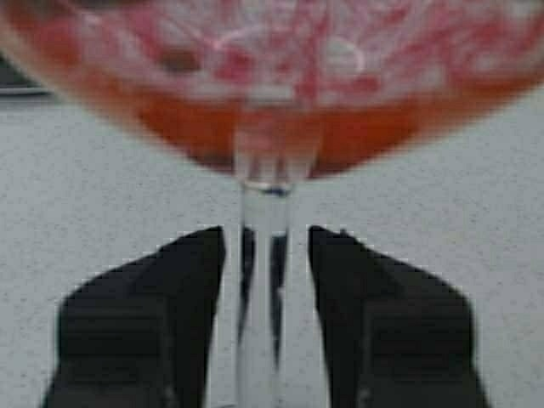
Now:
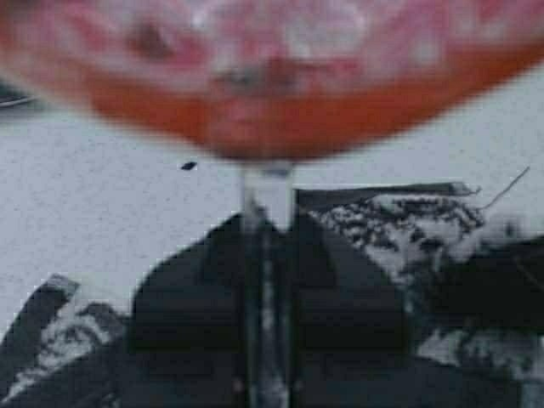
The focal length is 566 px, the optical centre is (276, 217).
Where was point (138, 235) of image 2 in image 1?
[176, 195]
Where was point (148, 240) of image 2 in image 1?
[185, 200]
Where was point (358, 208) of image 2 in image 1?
hidden
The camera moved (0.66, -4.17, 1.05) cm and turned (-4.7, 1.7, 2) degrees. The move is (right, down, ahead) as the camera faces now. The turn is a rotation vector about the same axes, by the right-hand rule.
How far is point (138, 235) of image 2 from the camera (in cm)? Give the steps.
Same point in image 1: (176, 195)
Lens distortion: small
Corrected for the turn = (176, 195) rotated by (4.7, -1.7, -2) degrees = (156, 152)
Shift in y = 152 - 235 = -83 px
Pixels from centre = 152 - 217 = -65 px
Depth = (focal length * move down - pixels from centre * move ahead) / shift = (566 * (-4.17) - (-65) * 1.05) / (-83) = (-2360.22 - (-68.25)) / (-83) = -2291.97 / (-83) = 27.6 cm
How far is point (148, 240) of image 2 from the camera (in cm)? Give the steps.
Same point in image 1: (185, 200)
Lens distortion: small
Corrected for the turn = (185, 200) rotated by (4.7, -1.7, -2) degrees = (166, 157)
Shift in y = 157 - 240 = -83 px
Pixels from centre = 157 - 217 = -60 px
Depth = (focal length * move down - pixels from centre * move ahead) / shift = (566 * (-4.17) - (-60) * 1.05) / (-83) = (-2360.22 - (-63)) / (-83) = -2297.22 / (-83) = 27.7 cm
